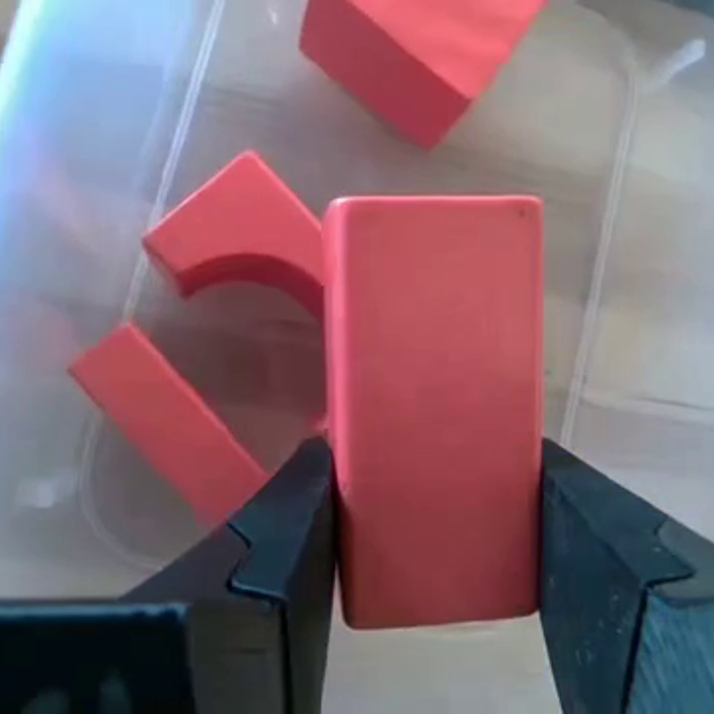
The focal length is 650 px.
If the orange-red block seen at (147,399) were nudged toward the picture's centre line, which way would it travel, right or left?
[A] left
[B] right
-> B
Would moving the orange-red block seen at (147,399) leftward in the camera view bring it horizontally closer to the red block seen at (435,258)?
[A] no
[B] yes
-> A
